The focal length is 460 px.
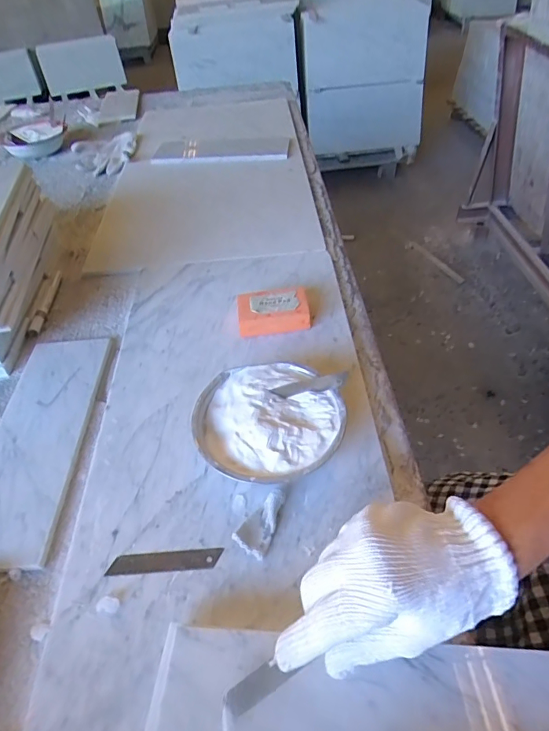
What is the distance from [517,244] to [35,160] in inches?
68.06

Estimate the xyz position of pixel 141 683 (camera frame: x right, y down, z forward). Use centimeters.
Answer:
(-9.9, 23.8, 34.4)

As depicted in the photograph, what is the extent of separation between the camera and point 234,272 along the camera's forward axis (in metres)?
0.70

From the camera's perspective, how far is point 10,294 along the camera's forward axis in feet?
1.95

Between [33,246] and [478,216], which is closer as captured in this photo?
[33,246]

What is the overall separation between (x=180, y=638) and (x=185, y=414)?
237mm

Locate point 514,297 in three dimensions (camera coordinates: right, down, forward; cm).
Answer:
(97.1, -27.5, 186.7)

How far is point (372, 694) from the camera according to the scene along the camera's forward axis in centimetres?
30.6

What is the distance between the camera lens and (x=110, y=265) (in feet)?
2.46

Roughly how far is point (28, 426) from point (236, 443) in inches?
10.19

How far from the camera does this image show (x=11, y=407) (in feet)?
1.79

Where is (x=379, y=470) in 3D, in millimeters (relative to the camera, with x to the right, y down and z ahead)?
(104, 104, 457)

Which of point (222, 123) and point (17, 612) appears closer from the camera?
point (17, 612)

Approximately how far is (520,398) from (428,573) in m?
1.43

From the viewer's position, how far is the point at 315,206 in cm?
85.8

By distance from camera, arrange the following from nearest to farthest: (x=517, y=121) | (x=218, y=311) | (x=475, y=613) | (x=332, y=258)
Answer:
(x=475, y=613)
(x=218, y=311)
(x=332, y=258)
(x=517, y=121)

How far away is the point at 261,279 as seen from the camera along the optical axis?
2.257ft

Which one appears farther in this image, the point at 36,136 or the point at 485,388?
the point at 485,388

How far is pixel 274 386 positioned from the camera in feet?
1.57

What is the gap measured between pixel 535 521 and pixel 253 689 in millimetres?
210

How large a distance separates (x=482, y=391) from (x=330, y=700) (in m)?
1.40

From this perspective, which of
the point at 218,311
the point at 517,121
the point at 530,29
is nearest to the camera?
the point at 218,311

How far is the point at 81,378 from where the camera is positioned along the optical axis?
572 mm
